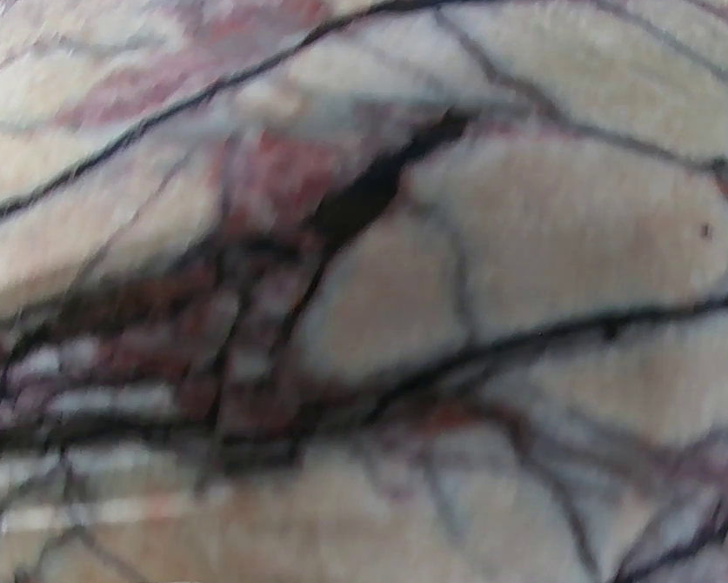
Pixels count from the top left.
Where along the depth axis is pixel (26, 304), counting from the camera? Use mm. Roughly is fine.
roughly 152mm
What's the depth of pixel (204, 235) in this frame? Use mm. Roughly is fine.
roughly 146mm
Along the viewing direction, how far away is pixel (384, 38)? Use mm. Roughly is fine.
roughly 150mm
I'd like the distance from the camera to pixel (591, 170). Use mm. Roughly is fine.
roughly 136mm
Is pixel (676, 554) nearer than 50mm to the camera or not?
no
What's the distance from my viewpoint to pixel (237, 477)? Use mm. Roughly is fine.
roughly 134mm
What's the camera's distance to pixel (354, 199)? Use mm. Roughly is fine.
roughly 143mm
